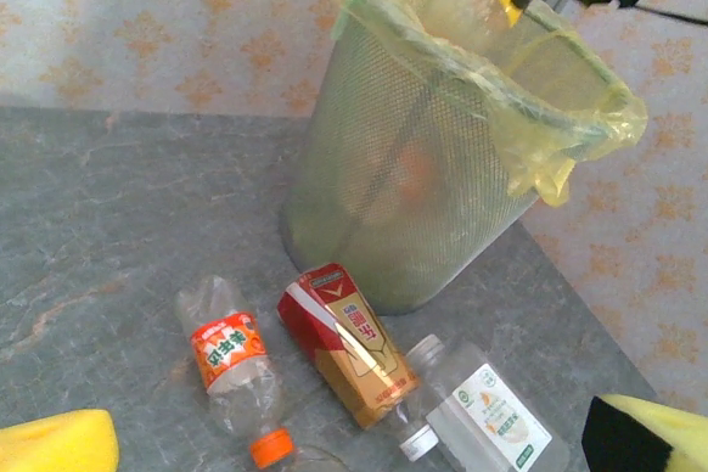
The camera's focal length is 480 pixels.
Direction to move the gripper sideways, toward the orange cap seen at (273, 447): left.
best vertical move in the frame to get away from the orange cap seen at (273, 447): up
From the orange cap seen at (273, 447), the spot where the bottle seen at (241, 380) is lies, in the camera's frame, 2.5cm left, 4.7cm up and 0.7cm forward.
